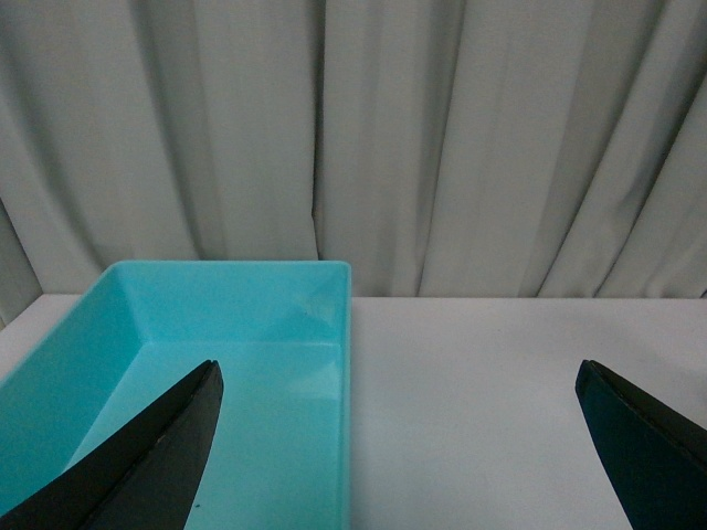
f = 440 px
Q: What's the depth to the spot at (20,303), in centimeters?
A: about 54.1 centimeters
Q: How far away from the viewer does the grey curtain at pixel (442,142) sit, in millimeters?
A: about 448 millimeters
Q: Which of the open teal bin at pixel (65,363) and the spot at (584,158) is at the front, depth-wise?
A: the open teal bin at pixel (65,363)
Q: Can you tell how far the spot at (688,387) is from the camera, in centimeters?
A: about 44.0 centimeters
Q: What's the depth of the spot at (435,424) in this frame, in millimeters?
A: about 400 millimeters
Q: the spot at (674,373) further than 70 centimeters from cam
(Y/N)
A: N
